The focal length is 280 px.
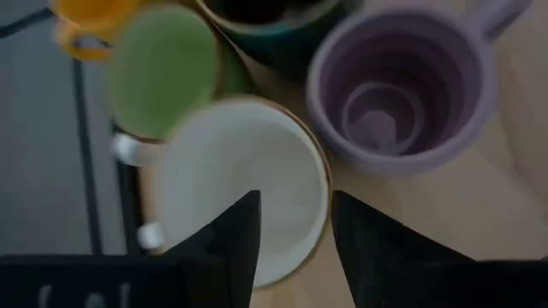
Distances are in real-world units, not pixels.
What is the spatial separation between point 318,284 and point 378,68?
17.1 centimetres

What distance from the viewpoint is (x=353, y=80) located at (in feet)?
0.59

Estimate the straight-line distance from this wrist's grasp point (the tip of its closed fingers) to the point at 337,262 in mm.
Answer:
135

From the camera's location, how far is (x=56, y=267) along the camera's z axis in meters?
0.03

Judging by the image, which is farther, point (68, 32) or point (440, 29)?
point (68, 32)

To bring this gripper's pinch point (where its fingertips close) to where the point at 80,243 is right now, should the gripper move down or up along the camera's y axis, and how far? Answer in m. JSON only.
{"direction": "down", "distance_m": 0.092}

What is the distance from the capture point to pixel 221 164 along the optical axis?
14.2 centimetres

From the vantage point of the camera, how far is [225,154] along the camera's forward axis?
0.14 metres

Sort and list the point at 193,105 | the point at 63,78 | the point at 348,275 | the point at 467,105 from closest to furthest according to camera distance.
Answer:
the point at 348,275 → the point at 467,105 → the point at 193,105 → the point at 63,78

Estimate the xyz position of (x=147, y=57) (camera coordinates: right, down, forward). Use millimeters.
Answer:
(-76, -58, 163)

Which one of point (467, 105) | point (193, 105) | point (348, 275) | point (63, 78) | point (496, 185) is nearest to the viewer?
point (348, 275)

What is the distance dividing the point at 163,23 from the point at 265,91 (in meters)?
0.11

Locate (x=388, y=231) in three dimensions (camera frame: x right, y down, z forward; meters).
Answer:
(0.029, 0.019, 0.071)

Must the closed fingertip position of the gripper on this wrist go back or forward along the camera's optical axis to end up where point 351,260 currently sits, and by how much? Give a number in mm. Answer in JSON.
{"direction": "back", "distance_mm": 24}

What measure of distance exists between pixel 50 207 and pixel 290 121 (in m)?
0.41

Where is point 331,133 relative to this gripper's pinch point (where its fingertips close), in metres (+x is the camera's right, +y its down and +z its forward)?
(0.015, -0.029, 0.014)

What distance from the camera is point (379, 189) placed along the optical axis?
21.6cm

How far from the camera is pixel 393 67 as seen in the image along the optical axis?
0.17 m

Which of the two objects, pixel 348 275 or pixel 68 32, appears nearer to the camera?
pixel 348 275

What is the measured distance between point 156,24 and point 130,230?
0.25m

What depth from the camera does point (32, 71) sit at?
394 millimetres

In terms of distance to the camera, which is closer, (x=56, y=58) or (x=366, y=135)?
(x=366, y=135)

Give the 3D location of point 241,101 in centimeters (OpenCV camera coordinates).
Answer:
(-1.5, -2.4, 12.1)

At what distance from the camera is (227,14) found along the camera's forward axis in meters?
0.15

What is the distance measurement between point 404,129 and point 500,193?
3.14 inches

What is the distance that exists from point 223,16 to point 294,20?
38 mm

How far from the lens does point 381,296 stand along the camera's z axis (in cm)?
6.8
